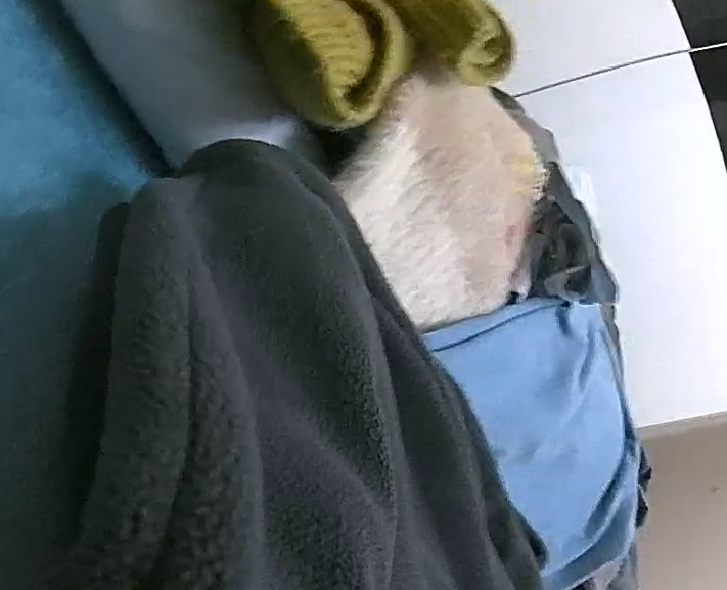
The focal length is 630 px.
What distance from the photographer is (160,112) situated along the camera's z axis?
0.710 ft

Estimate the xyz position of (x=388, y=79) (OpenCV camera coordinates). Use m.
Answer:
(0.012, -0.078, 0.217)

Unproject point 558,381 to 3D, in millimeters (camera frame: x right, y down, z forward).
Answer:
(111, 43, 343)

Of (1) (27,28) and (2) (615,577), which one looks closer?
(1) (27,28)

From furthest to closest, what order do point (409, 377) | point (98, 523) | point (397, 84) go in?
point (397, 84) → point (409, 377) → point (98, 523)

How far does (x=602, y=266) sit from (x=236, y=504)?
0.938ft

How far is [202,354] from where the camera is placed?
0.095 meters

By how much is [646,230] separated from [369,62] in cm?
152.7

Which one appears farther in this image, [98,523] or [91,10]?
[91,10]

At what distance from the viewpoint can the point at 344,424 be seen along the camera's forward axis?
0.115 m

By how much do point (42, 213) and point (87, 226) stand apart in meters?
0.018

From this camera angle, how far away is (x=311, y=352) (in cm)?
12.2

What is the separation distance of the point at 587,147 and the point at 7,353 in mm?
1546

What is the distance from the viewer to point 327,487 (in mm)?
100

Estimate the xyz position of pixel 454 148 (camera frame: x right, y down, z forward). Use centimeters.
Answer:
(4.0, -6.3, 26.4)

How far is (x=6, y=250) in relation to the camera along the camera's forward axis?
0.513 ft

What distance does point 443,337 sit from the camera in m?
0.270

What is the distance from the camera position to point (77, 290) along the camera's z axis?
174 millimetres

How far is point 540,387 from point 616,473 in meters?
0.121

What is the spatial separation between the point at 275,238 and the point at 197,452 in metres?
0.064

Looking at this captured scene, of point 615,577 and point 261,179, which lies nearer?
point 261,179

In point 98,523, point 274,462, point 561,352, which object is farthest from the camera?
point 561,352

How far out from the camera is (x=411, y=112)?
0.800 ft
